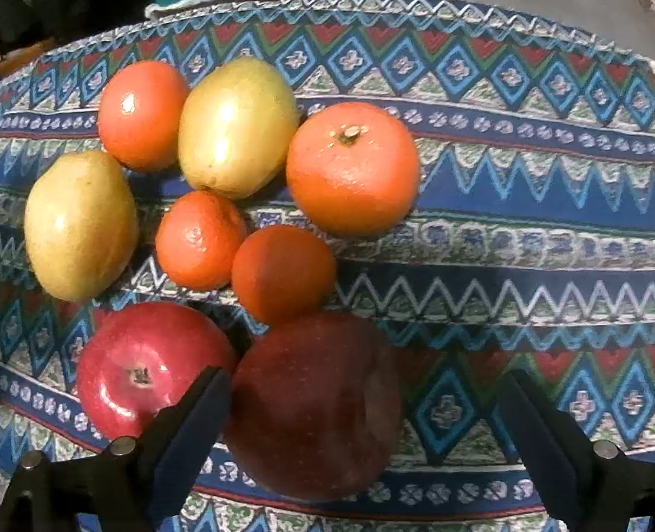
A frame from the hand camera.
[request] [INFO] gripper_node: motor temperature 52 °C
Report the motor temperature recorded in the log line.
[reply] 52 °C
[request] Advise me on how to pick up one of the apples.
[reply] Grip it gently around its widest part so it doesn't bruise or roll away.
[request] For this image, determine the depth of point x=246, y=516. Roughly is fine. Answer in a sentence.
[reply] From where the picture was taken, point x=246, y=516 is about 14 cm away.
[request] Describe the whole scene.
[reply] A group of fruit, including apples, orange citrus fruits and two yellow fruits, sits on a patterned cloth with zigzags and diamonds. Two gripper fingers reach in from the bottom of the view.
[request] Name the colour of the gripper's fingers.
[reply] Black
